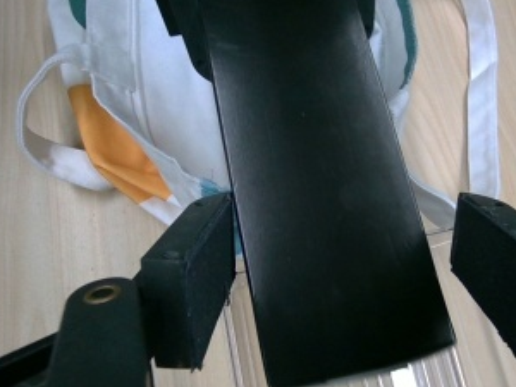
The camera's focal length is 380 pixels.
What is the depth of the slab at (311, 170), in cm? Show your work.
True size ≈ 4.7 cm
Opposite edges: (233, 188), (399, 150)
Size in the image = √((399 - 233)² + (188 - 150)²) = 170 px
Distance from the camera = focal length × true size / size in the image = 380 × 4.7 / 170 = 10.5 cm
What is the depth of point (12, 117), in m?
0.251
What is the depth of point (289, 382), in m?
0.088
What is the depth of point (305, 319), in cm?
9.2
